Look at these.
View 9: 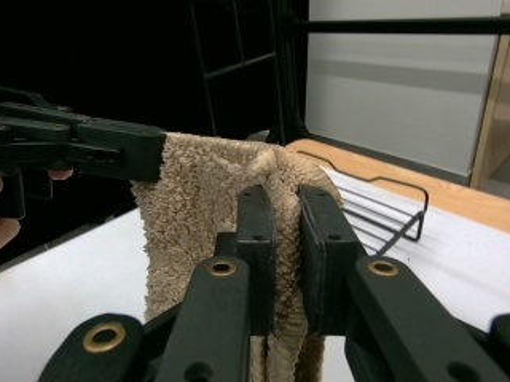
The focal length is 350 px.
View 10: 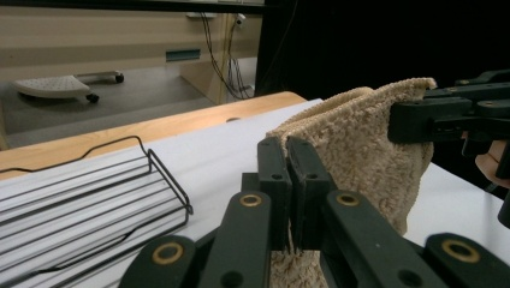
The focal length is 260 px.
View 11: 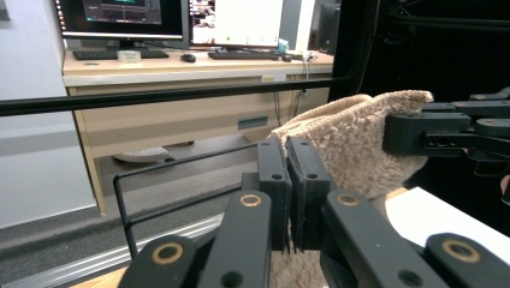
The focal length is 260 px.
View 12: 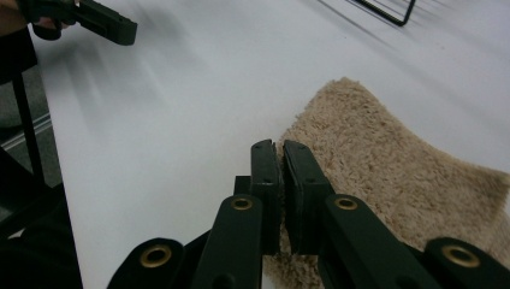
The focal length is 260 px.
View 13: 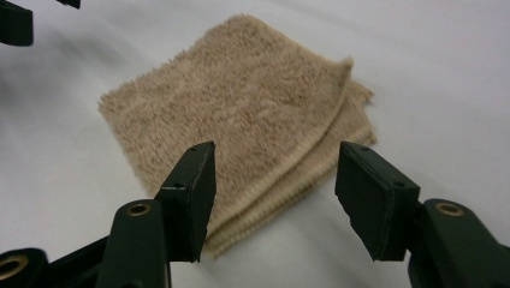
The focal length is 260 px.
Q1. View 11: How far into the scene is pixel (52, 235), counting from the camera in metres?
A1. 1.204m

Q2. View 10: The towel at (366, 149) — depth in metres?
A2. 0.143m

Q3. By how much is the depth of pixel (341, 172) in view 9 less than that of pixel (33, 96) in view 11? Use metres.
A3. 0.447m

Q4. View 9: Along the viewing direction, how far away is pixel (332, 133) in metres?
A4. 1.814m

